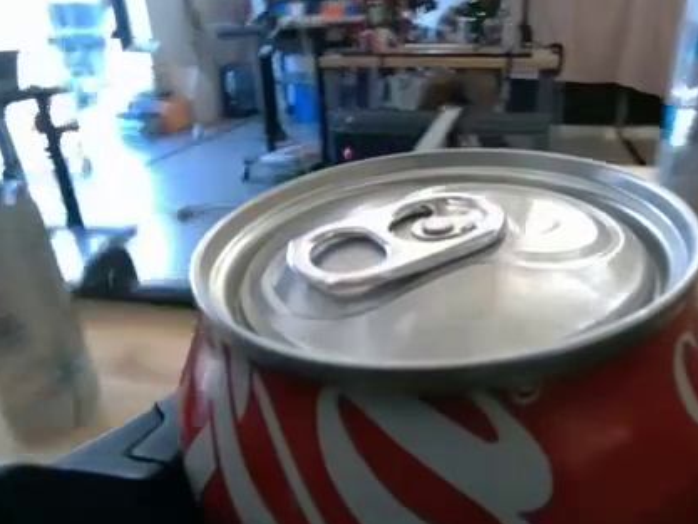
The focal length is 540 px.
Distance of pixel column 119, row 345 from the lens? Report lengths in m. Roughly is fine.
0.5
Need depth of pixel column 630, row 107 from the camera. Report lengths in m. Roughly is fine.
4.6
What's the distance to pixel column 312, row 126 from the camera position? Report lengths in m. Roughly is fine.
4.2
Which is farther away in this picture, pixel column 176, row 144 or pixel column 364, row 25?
pixel column 176, row 144
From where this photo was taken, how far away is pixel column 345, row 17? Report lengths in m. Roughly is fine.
3.3
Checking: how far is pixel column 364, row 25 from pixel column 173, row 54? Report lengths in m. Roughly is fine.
2.6
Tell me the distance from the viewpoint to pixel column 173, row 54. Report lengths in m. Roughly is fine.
5.2
